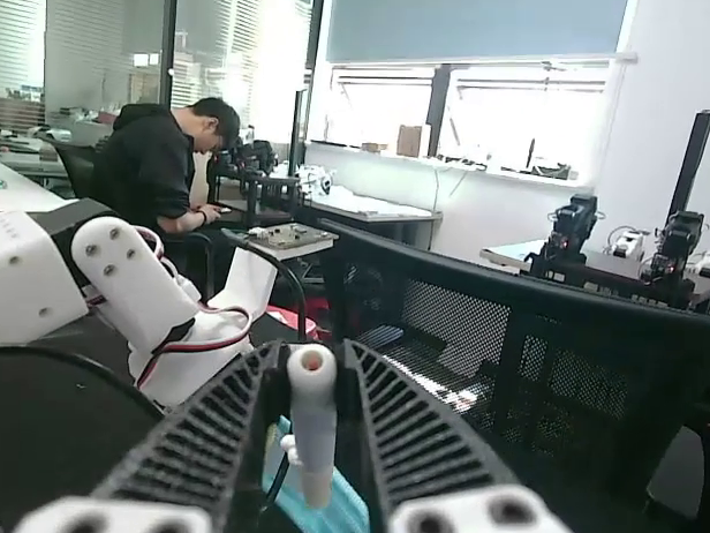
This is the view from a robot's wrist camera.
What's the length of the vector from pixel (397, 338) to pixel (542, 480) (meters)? 0.235m
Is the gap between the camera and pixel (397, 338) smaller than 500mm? no
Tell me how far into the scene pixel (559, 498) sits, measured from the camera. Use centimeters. 49.8cm
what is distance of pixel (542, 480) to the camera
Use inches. 20.6in
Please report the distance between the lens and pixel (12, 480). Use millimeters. 423mm
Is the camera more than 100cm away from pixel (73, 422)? no
